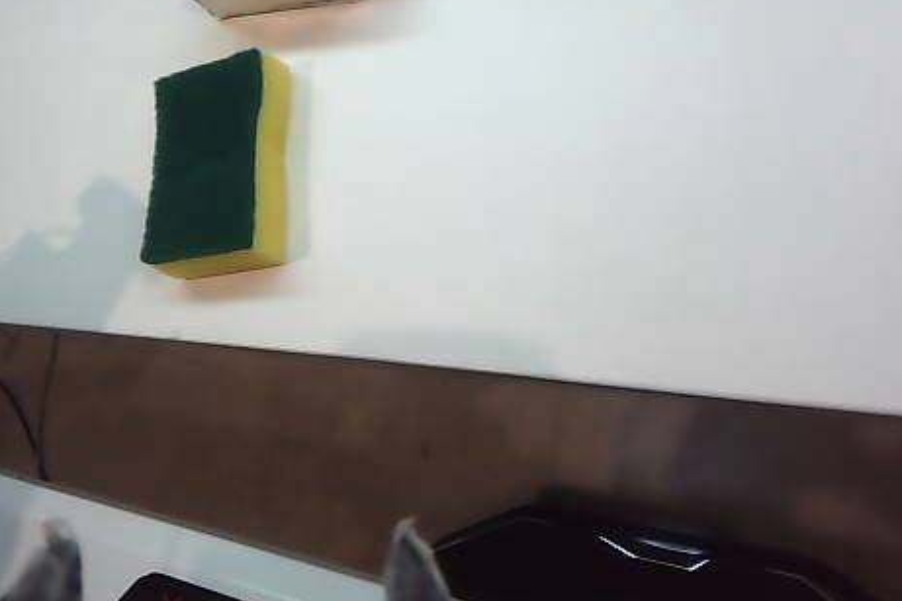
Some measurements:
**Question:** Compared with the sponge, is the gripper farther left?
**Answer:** No.

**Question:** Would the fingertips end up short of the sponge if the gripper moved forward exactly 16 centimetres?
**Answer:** Yes.

